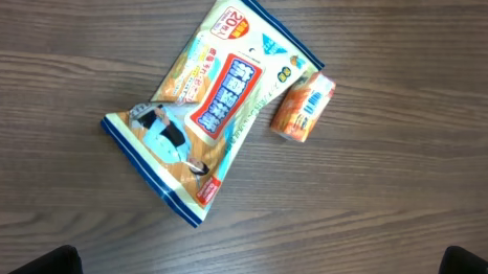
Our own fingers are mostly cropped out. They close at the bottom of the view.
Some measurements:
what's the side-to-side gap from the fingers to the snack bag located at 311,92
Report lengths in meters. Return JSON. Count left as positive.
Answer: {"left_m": -0.061}
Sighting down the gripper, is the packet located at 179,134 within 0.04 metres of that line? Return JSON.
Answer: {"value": false}
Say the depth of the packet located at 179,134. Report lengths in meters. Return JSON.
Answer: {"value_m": 0.329}
